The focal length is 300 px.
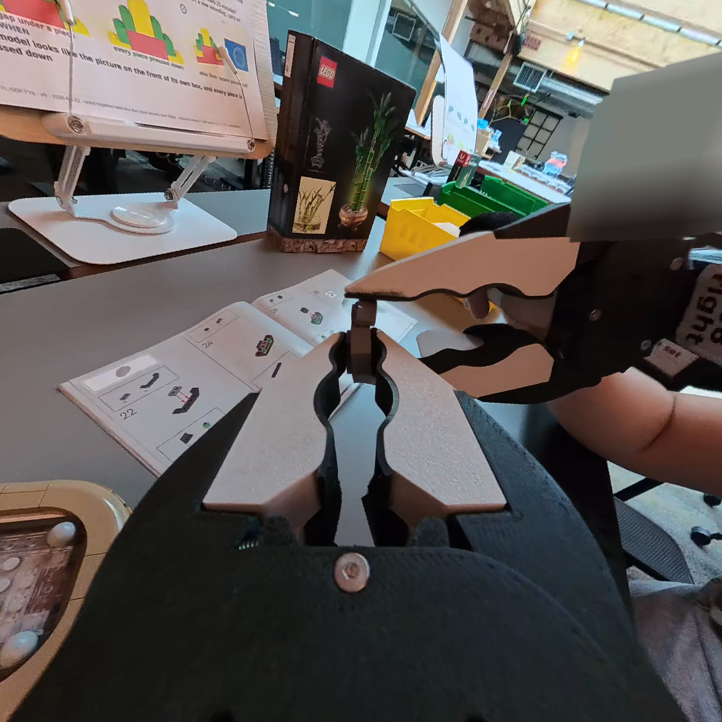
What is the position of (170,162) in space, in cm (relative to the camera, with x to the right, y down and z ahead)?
(-125.1, -130.6, 199.4)

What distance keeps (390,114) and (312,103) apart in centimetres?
13.8

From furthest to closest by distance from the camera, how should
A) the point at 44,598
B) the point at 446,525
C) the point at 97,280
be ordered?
the point at 97,280 > the point at 44,598 > the point at 446,525

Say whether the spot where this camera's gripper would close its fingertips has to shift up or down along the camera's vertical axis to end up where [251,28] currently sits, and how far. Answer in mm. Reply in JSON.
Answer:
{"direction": "up", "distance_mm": 393}

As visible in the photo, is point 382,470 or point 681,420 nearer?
point 382,470

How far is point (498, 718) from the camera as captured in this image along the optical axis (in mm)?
37

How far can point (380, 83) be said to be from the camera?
423 mm

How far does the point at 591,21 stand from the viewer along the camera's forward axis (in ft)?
15.516

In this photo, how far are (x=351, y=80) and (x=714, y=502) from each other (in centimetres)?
240.7

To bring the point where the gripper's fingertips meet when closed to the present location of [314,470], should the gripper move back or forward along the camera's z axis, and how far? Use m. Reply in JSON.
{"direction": "back", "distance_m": 0.082}

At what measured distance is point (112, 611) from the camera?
0.161 ft

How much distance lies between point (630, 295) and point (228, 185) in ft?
9.584

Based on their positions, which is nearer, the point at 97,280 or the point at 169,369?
the point at 169,369

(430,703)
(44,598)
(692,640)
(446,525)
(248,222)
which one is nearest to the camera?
(430,703)

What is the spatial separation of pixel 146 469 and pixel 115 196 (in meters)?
0.454

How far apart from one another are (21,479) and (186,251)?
329 mm

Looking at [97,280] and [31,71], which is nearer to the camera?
[31,71]

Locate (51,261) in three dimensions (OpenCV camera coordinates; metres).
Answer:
(-0.334, -0.108, 0.327)

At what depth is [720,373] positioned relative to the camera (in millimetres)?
519

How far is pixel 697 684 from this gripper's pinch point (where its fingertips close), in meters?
0.357

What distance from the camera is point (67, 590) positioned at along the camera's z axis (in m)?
0.132

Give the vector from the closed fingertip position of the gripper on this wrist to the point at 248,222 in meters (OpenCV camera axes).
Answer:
(-0.204, -0.238, 0.396)

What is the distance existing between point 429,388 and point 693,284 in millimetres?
150

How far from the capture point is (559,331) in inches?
6.15

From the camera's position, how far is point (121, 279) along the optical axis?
342 mm

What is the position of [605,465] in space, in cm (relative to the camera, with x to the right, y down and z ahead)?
(28.3, 12.1, 35.0)

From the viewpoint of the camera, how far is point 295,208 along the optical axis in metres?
0.472
